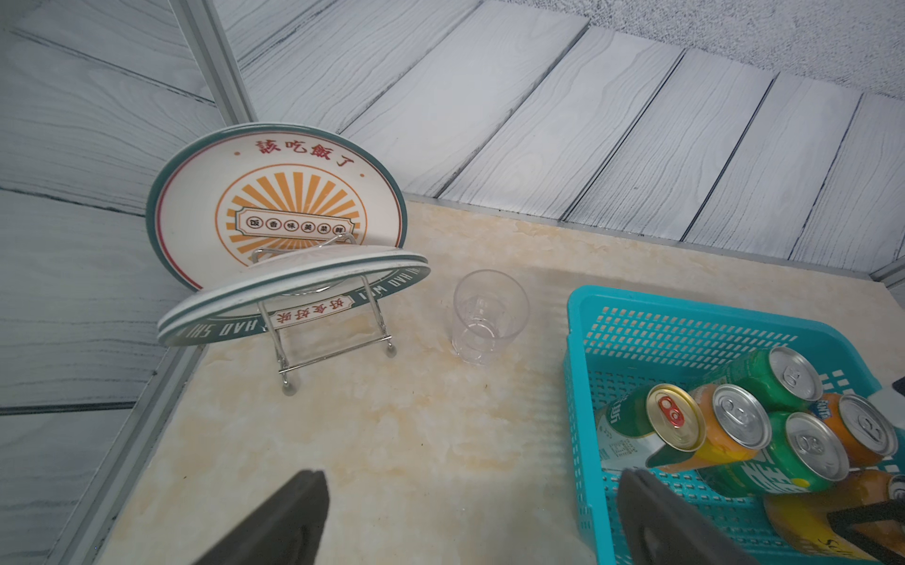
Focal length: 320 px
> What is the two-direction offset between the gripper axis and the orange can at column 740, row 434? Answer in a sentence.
Move 23.9 centimetres right and 13.3 centimetres down.
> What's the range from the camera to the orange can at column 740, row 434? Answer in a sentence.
The orange can at column 740, row 434 sits about 27.1 centimetres away.
